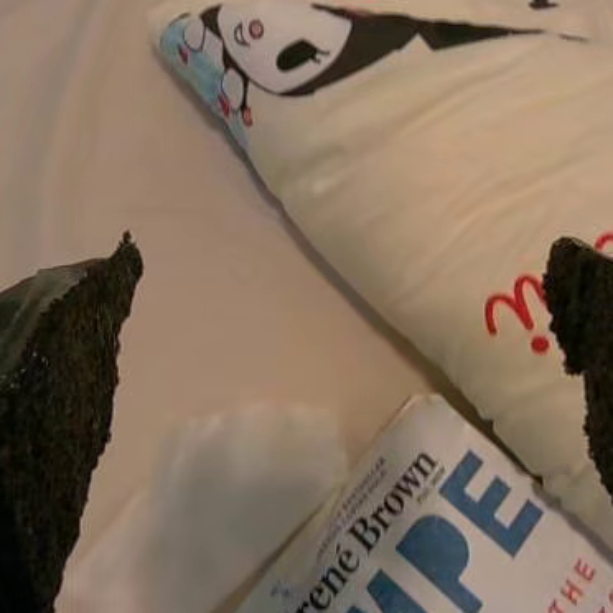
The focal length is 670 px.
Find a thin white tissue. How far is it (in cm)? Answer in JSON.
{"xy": [241, 478], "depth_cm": 32.3}
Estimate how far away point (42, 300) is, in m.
0.079
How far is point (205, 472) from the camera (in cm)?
32.7
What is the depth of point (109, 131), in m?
0.461
